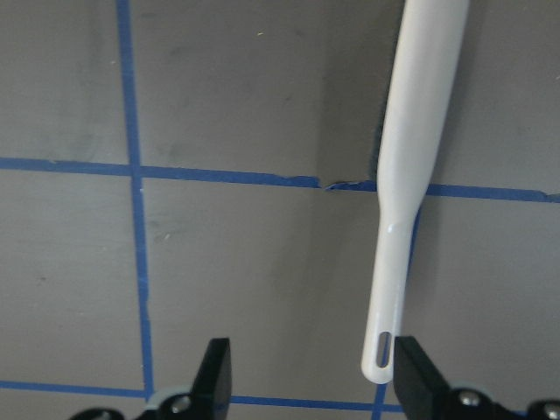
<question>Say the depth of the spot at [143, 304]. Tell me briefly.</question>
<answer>It's roughly 38.3 cm from the lens.</answer>
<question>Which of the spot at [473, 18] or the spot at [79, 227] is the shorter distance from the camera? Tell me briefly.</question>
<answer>It's the spot at [473, 18].</answer>
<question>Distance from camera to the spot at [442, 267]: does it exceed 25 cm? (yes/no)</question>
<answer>yes</answer>
